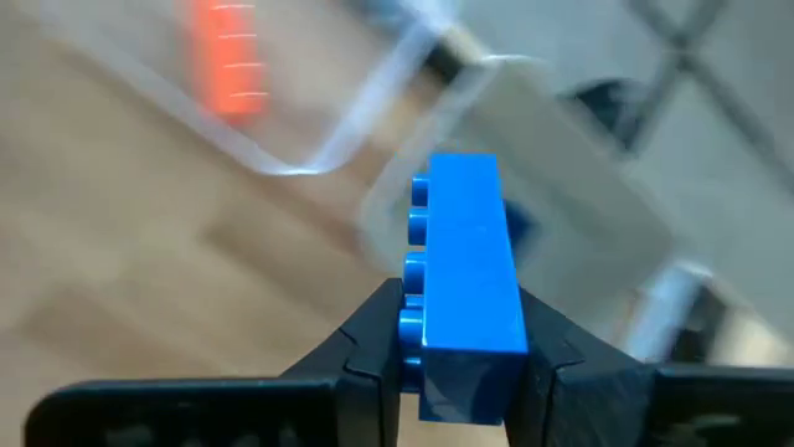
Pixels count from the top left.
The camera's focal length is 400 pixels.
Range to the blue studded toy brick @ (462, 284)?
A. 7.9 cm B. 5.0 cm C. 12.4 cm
A.
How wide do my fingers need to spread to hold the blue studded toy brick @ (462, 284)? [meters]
0.022 m
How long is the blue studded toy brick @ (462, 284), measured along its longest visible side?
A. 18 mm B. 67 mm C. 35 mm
B.
